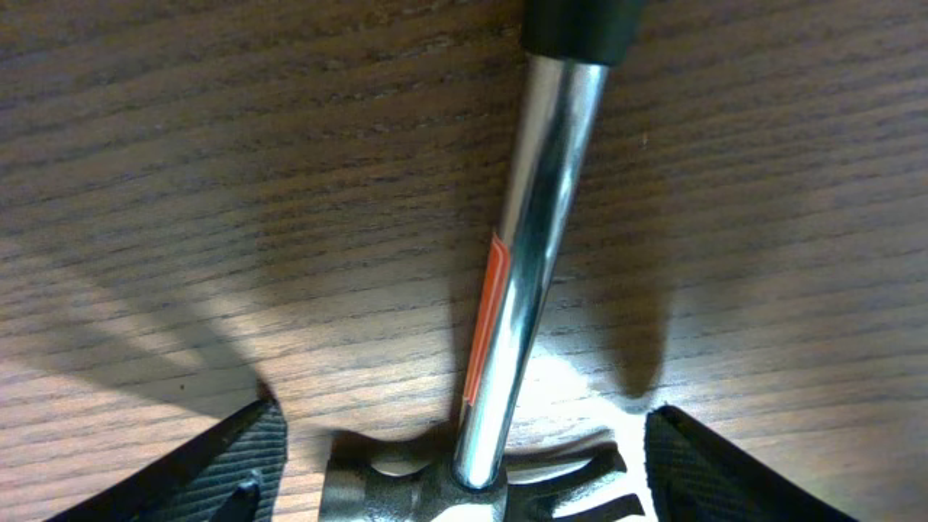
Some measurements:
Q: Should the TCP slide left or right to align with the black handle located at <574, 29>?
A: Right.
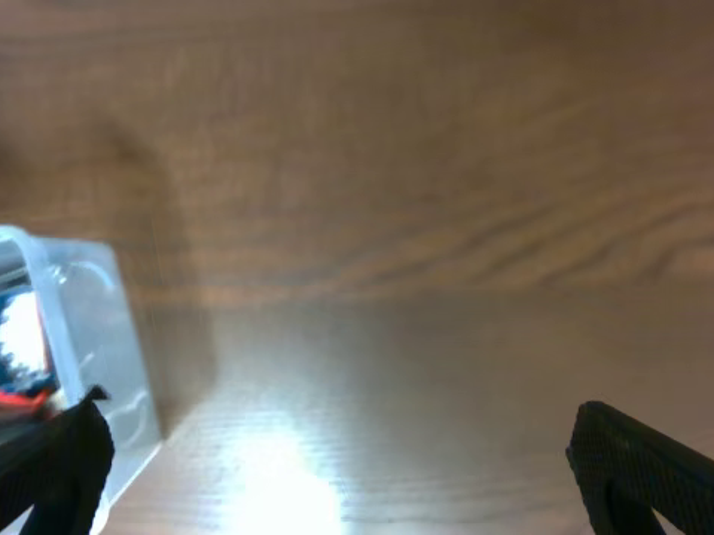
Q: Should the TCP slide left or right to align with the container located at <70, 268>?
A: Left.
